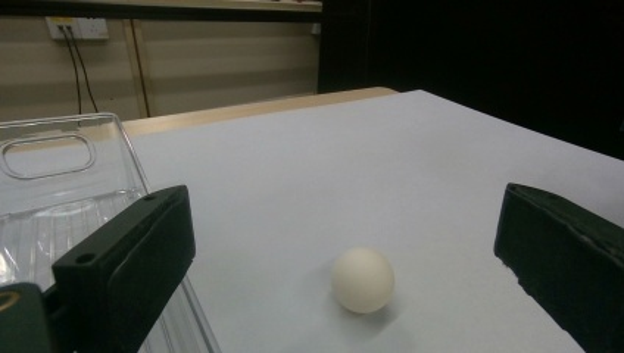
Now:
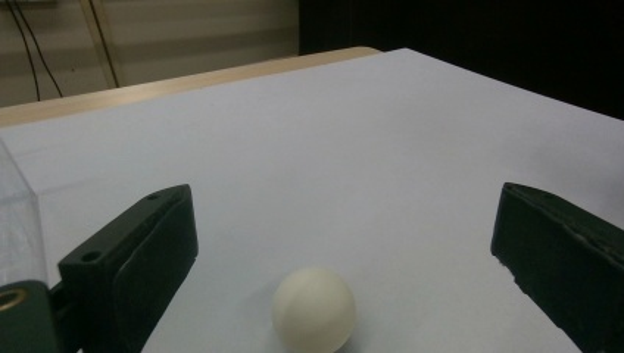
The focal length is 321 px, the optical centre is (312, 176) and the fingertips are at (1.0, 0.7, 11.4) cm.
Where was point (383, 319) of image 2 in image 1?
[413, 296]
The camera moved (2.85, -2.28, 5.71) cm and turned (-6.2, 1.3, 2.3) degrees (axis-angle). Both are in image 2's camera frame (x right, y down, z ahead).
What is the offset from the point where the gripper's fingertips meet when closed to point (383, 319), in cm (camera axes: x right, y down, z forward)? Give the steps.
Match in image 1: (413, 296)
Lens distortion: small
Without the rotation = (413, 296) rotated by (6.2, -1.3, -2.3) degrees = (406, 253)
Shift in y = 253 - 319 = -66 px
Pixels from centre = 253 - 176 = 77 px
Depth = (focal length · move down - pixels from centre · move ahead) / shift = (321 · (-2.28) - 77 · 5.71) / (-66) = (-731.88 - 439.67) / (-66) = -1171.55 / (-66) = 17.8 cm
Right of the camera = (x - centre x) · depth / focal length = (383 - 312) · 17.8 / 321 = 3.9 cm
Down from the camera = (y - centre y) · depth / focal length = (319 - 176) · 17.8 / 321 = 7.9 cm
From the fingertips = (right, down, depth) - fingertips = (3.9, 7.9, 17.8) - (1.0, 0.7, 11.4) = (2.9, 7.2, 6.4) cm
Between the fingers? no
